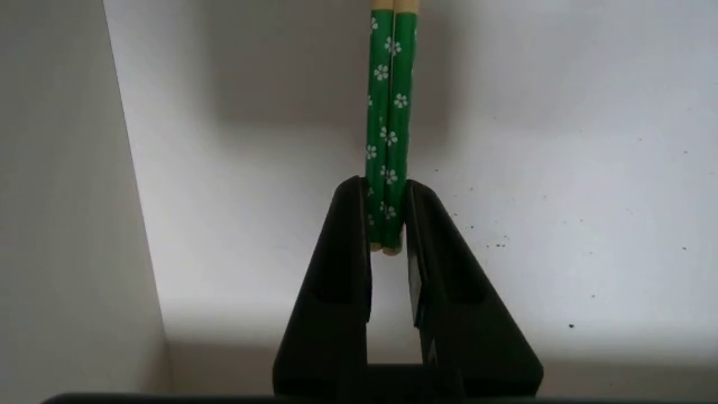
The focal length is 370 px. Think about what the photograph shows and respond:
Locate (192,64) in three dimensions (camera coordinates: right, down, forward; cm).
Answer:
(-6.2, -5.2, 13.7)

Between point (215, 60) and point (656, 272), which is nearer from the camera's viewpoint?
point (215, 60)

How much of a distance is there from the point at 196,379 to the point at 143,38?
17.2cm

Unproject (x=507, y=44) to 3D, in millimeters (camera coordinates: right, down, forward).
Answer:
(57, -59, 137)

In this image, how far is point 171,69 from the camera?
138 mm

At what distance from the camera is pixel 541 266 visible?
178mm

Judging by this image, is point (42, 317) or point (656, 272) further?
point (656, 272)

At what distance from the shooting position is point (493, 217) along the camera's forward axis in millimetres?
167

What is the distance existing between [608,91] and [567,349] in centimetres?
13.6

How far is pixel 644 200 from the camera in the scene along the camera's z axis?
16.5 centimetres

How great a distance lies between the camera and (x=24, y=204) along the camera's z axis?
0.343 feet

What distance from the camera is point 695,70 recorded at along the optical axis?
14.3 cm

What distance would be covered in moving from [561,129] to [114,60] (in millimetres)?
177

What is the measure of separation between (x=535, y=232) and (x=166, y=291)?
17.8cm

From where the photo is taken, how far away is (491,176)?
0.159 metres

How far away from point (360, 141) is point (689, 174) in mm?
146

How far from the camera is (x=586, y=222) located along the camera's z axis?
169 mm

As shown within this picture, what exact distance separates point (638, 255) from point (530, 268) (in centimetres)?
5.3

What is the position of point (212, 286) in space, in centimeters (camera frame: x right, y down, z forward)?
(-7.0, 4.1, 17.8)

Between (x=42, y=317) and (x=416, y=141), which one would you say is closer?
(x=42, y=317)

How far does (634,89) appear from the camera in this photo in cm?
14.5
